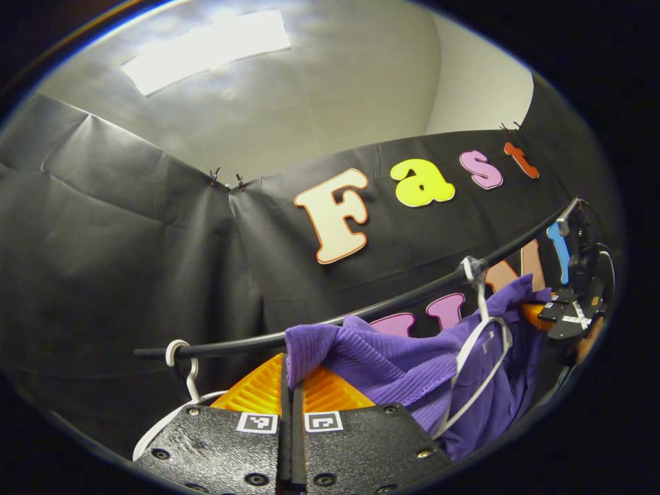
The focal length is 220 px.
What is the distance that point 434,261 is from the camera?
59.7 cm

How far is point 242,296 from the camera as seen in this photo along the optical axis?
0.559 meters

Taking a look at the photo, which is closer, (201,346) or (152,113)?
(201,346)

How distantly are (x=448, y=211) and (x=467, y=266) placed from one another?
0.522 m

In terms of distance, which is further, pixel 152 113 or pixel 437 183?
pixel 152 113

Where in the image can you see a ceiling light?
[206, 48]

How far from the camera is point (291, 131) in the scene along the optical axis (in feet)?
5.083

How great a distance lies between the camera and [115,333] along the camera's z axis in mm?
193

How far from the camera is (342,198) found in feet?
2.409

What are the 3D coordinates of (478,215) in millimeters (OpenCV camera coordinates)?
(520, -123, 623)

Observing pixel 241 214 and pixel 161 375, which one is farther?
pixel 241 214

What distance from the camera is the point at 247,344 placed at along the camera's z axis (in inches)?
6.82

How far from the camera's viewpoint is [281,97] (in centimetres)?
122.7

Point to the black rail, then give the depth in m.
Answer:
[361,313], 0.189 m

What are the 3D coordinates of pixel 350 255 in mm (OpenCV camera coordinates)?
(63, 26, 649)

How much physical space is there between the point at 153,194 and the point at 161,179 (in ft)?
0.283

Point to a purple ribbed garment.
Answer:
[402, 365]

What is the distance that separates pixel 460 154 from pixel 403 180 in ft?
1.178

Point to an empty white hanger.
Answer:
[157,429]

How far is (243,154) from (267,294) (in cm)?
153.2

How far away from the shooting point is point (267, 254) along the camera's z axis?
0.693 meters
